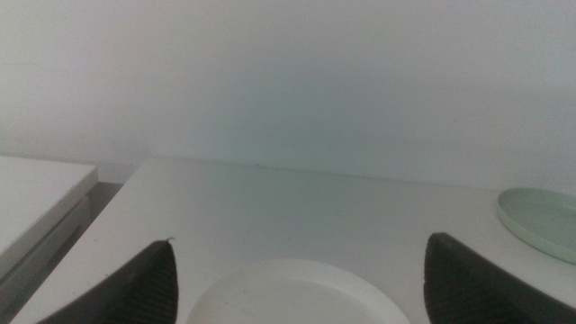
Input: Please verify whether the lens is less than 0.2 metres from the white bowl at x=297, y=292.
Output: No
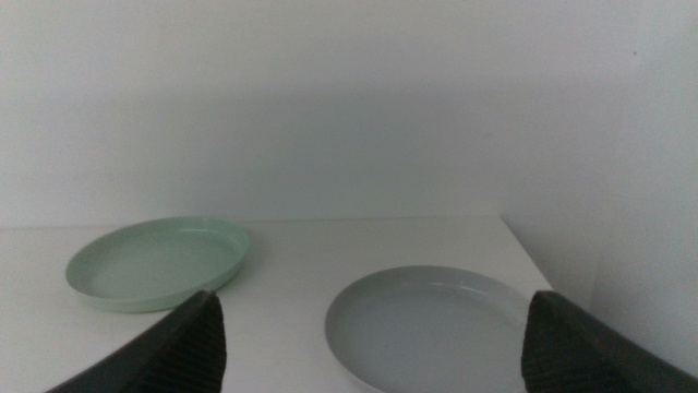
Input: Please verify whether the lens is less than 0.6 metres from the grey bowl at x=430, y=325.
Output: Yes
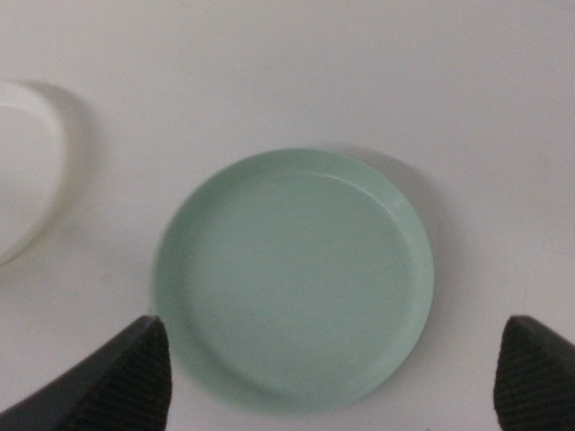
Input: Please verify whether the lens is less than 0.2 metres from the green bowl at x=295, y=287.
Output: No
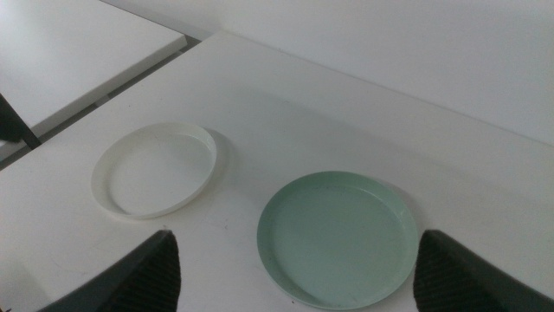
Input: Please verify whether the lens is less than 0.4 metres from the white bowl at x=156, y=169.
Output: No
